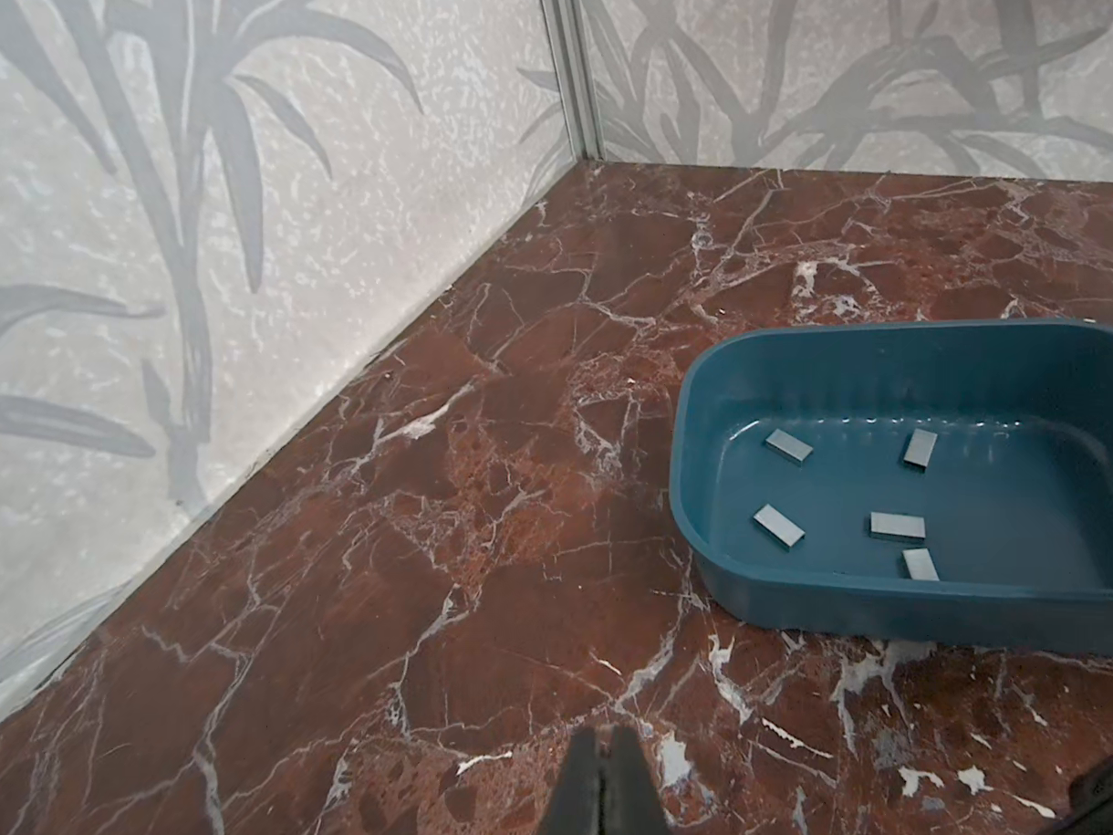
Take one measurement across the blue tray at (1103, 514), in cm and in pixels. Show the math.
True size ≈ 16.8 cm
Edges: (972, 643), (993, 322)
Size in pixels = √((993 − 972)² + (643 − 322)²) = 322 px
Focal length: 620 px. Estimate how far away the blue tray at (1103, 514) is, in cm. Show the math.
Distance from the camera = focal length × true size ÷ size in pixels = 620 × 16.8 ÷ 322 = 32.3 cm
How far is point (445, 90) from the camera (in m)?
0.63
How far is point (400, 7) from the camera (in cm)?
56.5
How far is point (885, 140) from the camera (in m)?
0.67
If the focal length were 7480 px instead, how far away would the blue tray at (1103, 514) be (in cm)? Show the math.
Distance from the camera = focal length × true size ÷ size in pixels = 7480 × 16.8 ÷ 322 = 390.3 cm
